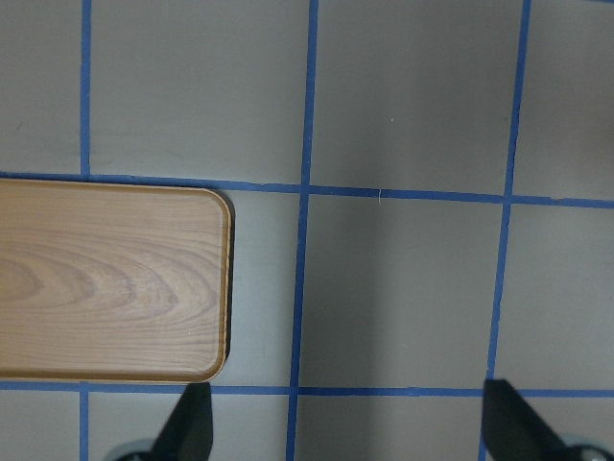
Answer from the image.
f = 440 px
<question>Is the tray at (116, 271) located on the left relative to the gripper in this image?
(A) No
(B) Yes</question>
<answer>(B) Yes</answer>
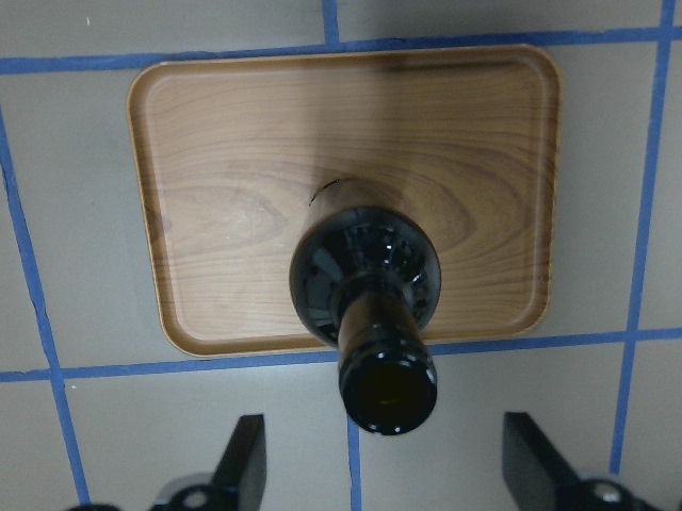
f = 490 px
<question>Is the tray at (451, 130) located on the left relative to the gripper in this image?
(A) No
(B) Yes</question>
<answer>(A) No</answer>
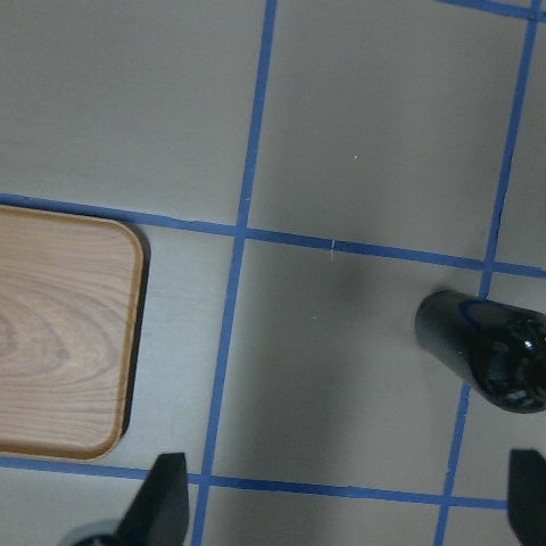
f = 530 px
<question>Is the tray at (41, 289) located on the left relative to the gripper in this image?
(A) Yes
(B) No</question>
<answer>(A) Yes</answer>
